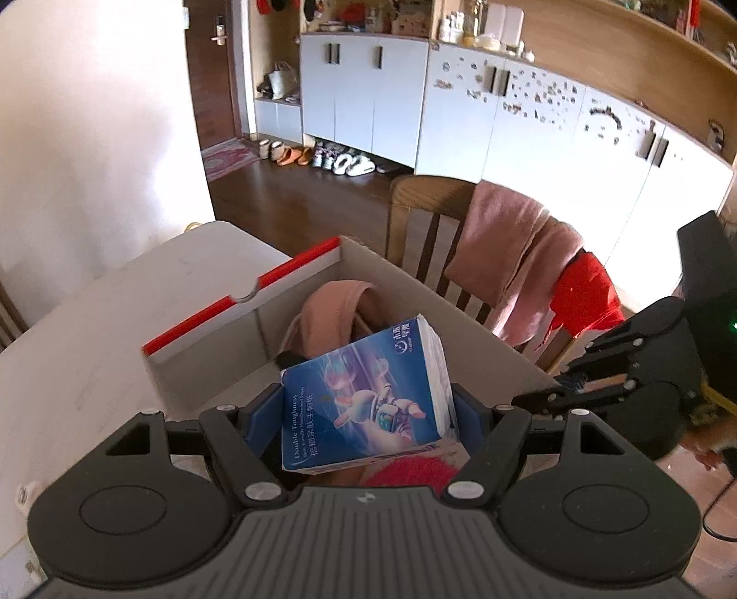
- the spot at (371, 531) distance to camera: 49 millimeters
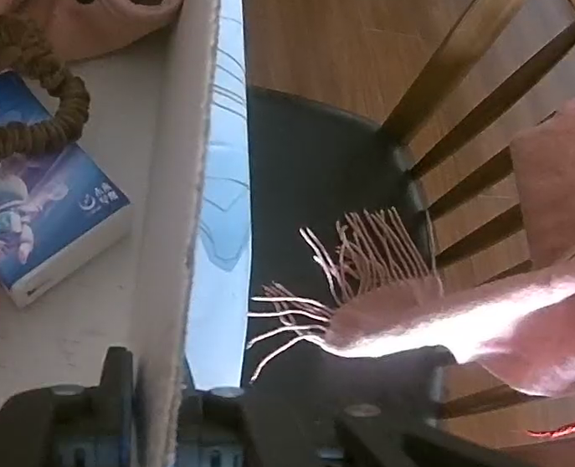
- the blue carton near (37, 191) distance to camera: 195 millimeters
